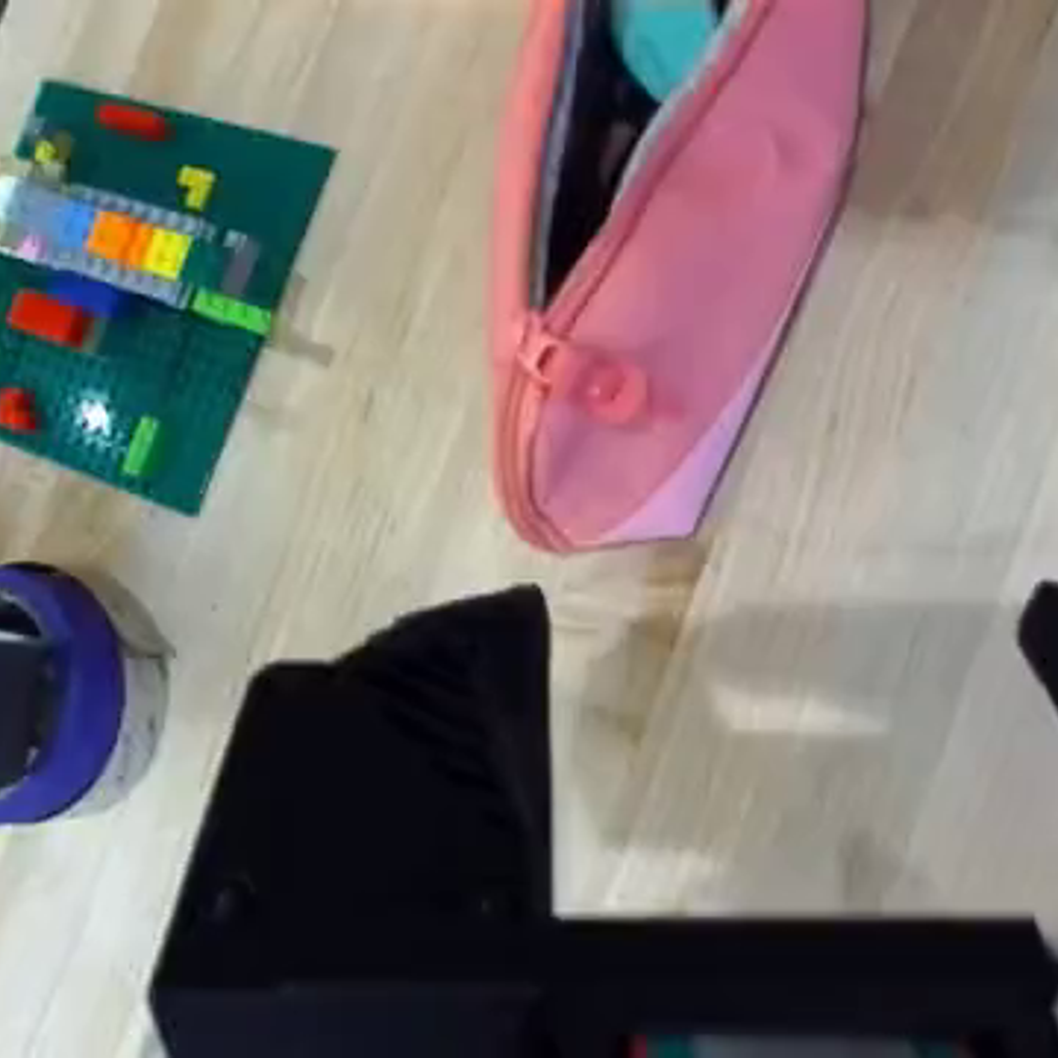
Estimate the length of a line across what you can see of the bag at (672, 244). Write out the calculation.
Real size ≈ 14.0 cm
Opposite edges: (652, 540), (684, 85)
Size in the image = sqrt((684 - 652)^2 + (540 - 85)^2) = 456 px
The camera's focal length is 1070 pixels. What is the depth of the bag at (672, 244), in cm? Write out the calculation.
Distance from the camera = focal length * real size / size in the image = 1070 * 14.0 / 456 = 32.9 cm
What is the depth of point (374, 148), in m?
0.435
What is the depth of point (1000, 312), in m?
0.353
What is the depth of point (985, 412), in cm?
35.0
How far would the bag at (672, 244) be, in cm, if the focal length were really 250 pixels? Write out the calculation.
Distance from the camera = focal length * real size / size in the image = 250 * 14.0 / 456 = 7.7 cm
